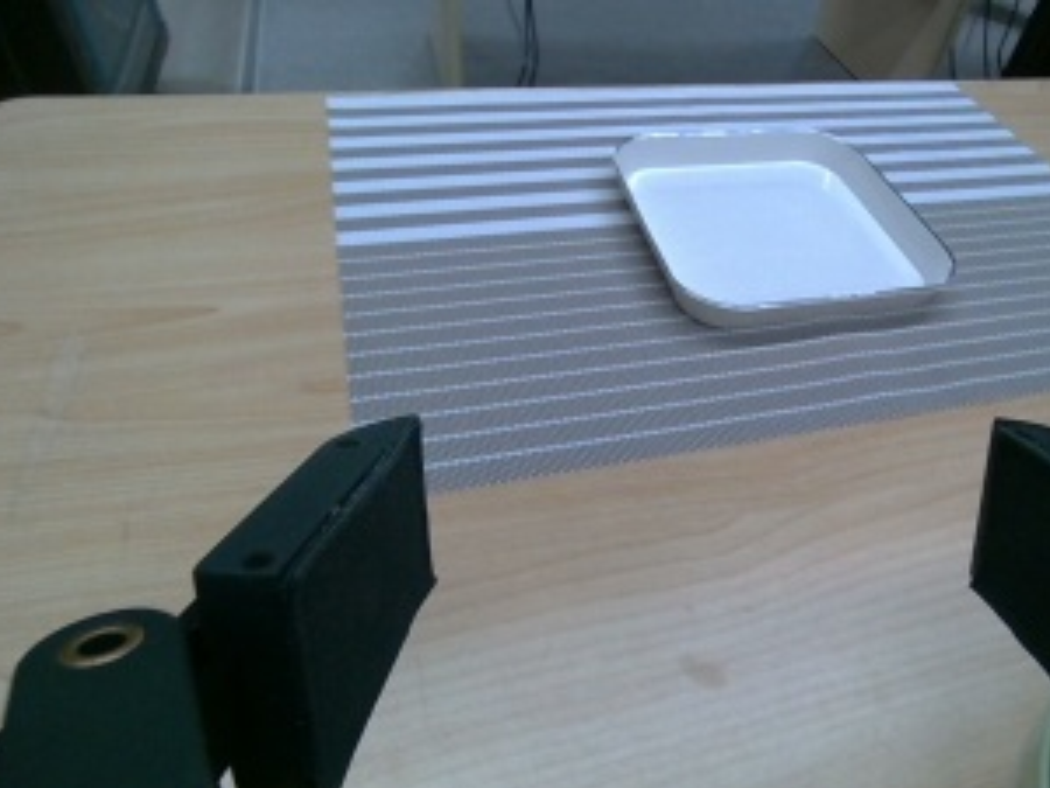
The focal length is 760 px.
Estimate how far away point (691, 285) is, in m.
0.37
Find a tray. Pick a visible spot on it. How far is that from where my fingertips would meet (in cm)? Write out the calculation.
Where the fingertips would meet: pixel (702, 471), depth ≈ 11.4 cm
Tray: pixel (789, 239), depth ≈ 40.4 cm
Ahead = object depth - fingertip depth = 40.4 - 11.4 = 29.0 cm
Right of the fingertips ≈ 7.1 cm
Down from the fingertips ≈ -10.4 cm
Straight-line distance = sqrt(ahead^2 + right^2 + down^2) = sqrt(29.0^2 + 7.1^2 + (-10.4)^2) = 31.6 cm
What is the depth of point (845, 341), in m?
0.36
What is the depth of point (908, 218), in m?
0.41
